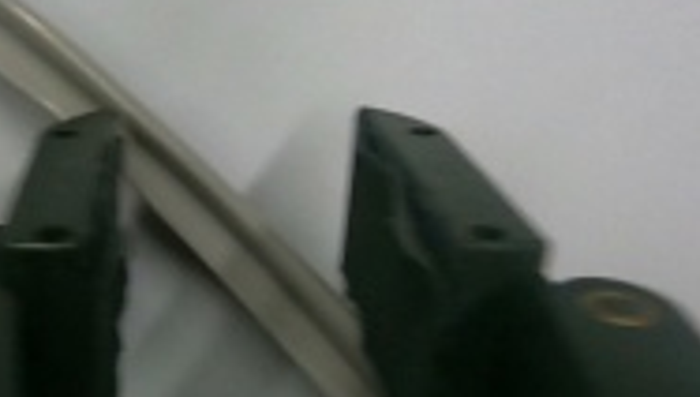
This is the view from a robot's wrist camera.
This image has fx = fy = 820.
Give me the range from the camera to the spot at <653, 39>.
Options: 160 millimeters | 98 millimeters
160 millimeters
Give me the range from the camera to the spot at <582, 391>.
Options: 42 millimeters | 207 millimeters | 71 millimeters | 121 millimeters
71 millimeters
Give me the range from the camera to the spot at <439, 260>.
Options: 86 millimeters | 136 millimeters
86 millimeters
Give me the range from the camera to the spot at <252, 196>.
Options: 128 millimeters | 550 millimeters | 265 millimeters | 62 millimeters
128 millimeters
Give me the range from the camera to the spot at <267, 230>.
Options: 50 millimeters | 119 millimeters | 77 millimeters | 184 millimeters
119 millimeters
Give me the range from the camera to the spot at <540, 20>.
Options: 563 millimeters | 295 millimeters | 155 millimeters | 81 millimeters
155 millimeters
